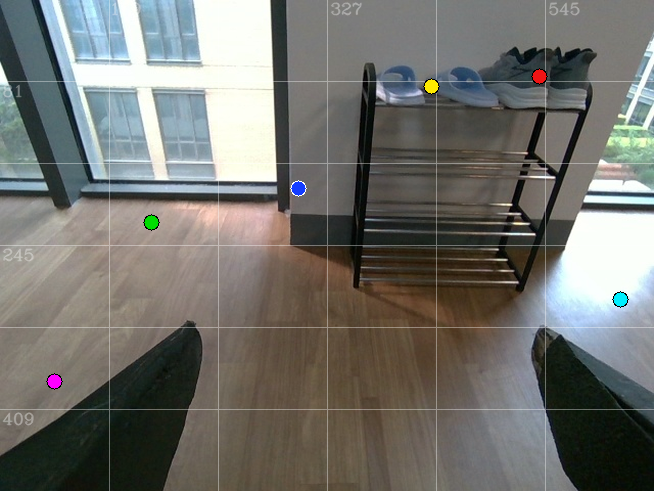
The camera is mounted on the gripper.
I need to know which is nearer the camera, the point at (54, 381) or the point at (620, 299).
The point at (54, 381).
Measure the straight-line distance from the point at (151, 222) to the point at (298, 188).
About 62.9 centimeters.
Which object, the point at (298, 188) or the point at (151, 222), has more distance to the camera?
The point at (151, 222).
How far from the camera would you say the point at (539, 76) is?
About 86.9 centimeters.
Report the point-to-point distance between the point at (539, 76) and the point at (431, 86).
About 22.7 centimeters.
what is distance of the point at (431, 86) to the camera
About 95.8 centimeters.
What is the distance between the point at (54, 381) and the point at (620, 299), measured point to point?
About 147.4 centimeters.
